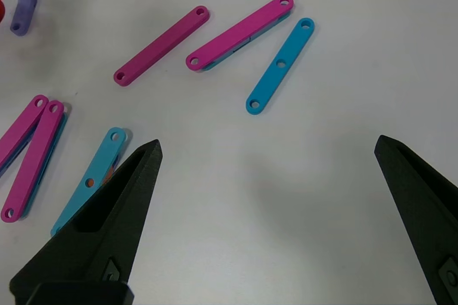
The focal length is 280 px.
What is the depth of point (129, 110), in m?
0.29
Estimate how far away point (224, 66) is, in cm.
29.4
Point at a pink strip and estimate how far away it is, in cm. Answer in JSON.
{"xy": [47, 128], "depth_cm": 28.7}
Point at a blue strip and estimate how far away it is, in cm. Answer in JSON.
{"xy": [297, 40], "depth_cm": 28.3}
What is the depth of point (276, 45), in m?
0.29
